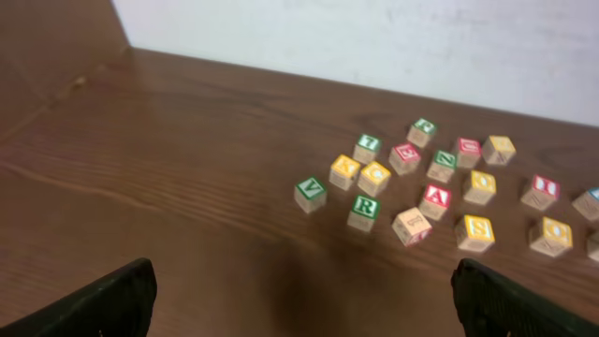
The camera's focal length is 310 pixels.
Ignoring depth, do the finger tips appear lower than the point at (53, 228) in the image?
Yes.
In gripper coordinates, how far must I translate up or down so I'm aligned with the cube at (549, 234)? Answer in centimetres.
In the tool frame, the vertical correction needed to align with the cube at (549, 234) is 15.0 centimetres down.
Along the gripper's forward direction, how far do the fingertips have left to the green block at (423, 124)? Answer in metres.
Roughly 0.380 metres ahead of the tips.
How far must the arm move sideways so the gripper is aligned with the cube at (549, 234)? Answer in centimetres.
Approximately 28.9 centimetres to the right.
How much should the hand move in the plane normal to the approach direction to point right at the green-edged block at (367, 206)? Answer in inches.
It's 3.1 inches to the right and 5.1 inches down in the gripper's frame.
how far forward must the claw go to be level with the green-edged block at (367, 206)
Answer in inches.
9.5 inches in the pointing direction.
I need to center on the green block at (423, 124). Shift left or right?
I'm going with right.
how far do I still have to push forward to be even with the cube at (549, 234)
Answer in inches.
8.3 inches ahead.
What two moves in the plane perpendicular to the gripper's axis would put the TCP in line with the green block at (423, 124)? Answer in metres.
To line the gripper up with the green block at (423, 124) in its own frame, it should move 0.188 metres to the right and 0.073 metres down.
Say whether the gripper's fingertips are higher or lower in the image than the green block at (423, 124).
In the image, the gripper's fingertips appear lower than the green block at (423, 124).
